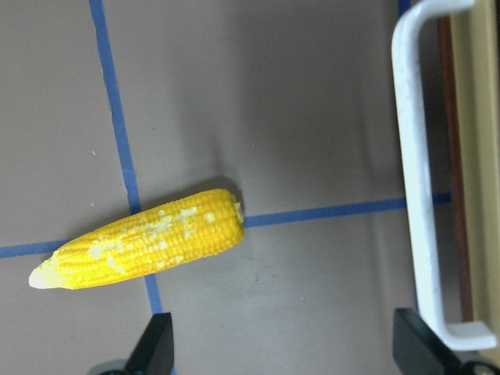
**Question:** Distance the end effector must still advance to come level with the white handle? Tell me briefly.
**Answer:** Around 2.6 centimetres to go.

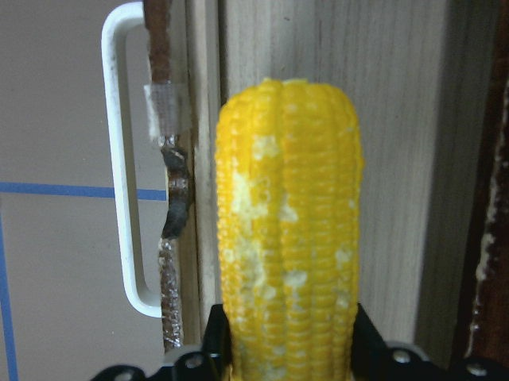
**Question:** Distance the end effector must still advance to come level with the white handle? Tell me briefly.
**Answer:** Around 3.3 centimetres to go.

